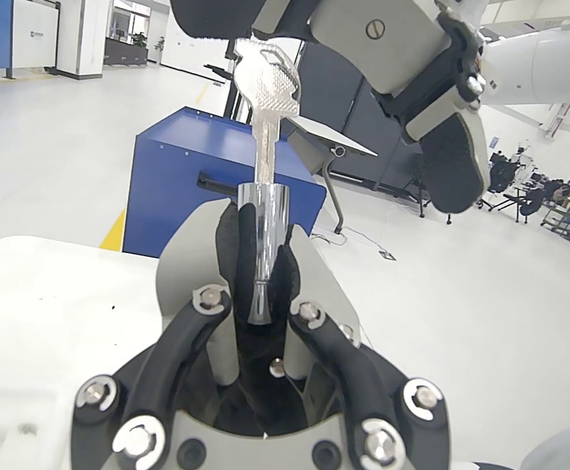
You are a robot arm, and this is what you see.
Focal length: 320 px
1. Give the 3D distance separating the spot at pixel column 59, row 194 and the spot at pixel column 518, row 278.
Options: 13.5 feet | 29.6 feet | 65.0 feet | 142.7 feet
13.5 feet
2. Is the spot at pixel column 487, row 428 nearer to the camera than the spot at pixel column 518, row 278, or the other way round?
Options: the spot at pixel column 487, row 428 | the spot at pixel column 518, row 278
the spot at pixel column 487, row 428
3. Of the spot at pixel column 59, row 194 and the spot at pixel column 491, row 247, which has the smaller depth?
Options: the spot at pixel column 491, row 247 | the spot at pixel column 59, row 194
the spot at pixel column 59, row 194
